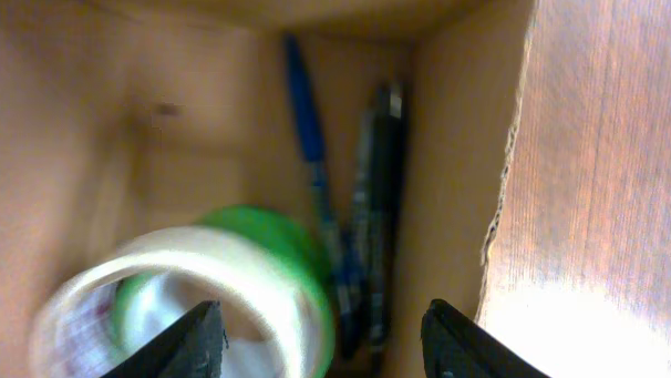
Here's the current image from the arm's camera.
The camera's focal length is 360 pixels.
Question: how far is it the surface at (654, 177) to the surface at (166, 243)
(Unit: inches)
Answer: Somewhere around 9.2 inches.

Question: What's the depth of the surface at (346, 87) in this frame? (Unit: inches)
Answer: I'd estimate 6.8 inches.

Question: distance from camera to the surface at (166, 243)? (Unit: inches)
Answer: Roughly 4.8 inches from the viewpoint.

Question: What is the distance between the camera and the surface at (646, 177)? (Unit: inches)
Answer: It's about 7.4 inches away.

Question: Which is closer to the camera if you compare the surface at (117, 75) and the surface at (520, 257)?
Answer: The surface at (117, 75) is the nearer one.

